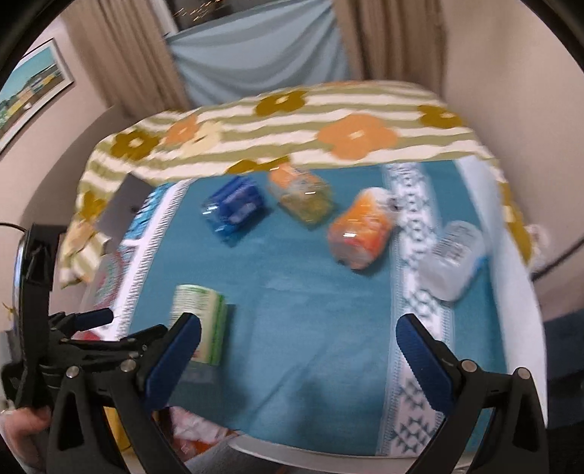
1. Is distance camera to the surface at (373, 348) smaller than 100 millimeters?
No
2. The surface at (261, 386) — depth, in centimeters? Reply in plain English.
The range from the camera to the surface at (261, 386) is 21.1 centimeters.
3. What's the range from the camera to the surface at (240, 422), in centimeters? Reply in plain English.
The z-distance from the camera to the surface at (240, 422) is 18.9 centimeters.
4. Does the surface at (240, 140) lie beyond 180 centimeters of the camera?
No
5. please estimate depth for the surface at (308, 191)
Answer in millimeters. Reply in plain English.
The range from the camera to the surface at (308, 191) is 280 millimeters.
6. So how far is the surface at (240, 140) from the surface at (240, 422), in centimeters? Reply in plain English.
As the crow flies, the surface at (240, 140) to the surface at (240, 422) is 91.0 centimeters.
